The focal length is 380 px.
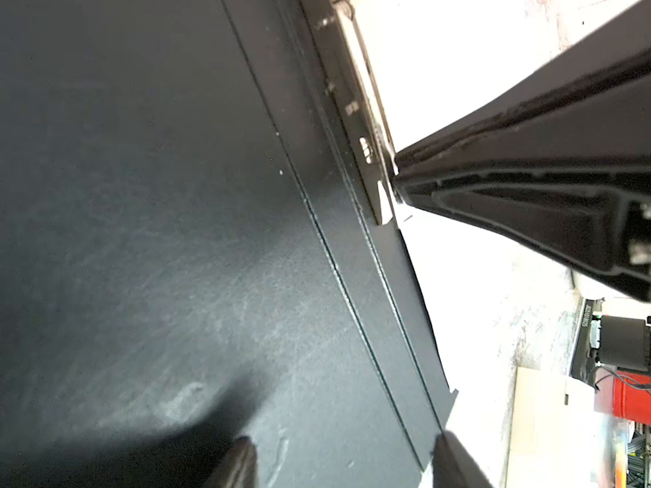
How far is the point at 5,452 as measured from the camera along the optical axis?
6.5 centimetres

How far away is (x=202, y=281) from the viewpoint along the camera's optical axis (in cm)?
9.0

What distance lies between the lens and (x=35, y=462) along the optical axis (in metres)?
0.068

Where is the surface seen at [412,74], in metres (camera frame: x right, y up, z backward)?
(0.036, 0.065, -0.154)

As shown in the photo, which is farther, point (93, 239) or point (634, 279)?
point (634, 279)

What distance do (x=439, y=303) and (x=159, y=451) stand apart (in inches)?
5.07

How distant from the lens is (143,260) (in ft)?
0.263

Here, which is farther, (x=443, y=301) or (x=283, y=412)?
(x=443, y=301)

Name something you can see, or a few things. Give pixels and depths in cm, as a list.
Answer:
- metal clip (341, 36): 11.0 cm

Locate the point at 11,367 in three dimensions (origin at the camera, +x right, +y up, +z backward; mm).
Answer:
(-51, -19, -65)

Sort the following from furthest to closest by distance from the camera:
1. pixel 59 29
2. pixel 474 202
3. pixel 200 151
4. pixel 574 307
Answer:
pixel 574 307 > pixel 474 202 > pixel 200 151 > pixel 59 29

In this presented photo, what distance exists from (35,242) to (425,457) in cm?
16.8

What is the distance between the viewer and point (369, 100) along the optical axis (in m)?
0.122

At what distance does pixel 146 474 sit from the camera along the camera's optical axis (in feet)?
0.268

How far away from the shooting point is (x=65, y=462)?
0.071 meters

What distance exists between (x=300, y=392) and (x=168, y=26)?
0.094m

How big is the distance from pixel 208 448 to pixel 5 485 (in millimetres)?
38

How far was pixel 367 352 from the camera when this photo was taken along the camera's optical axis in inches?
5.44
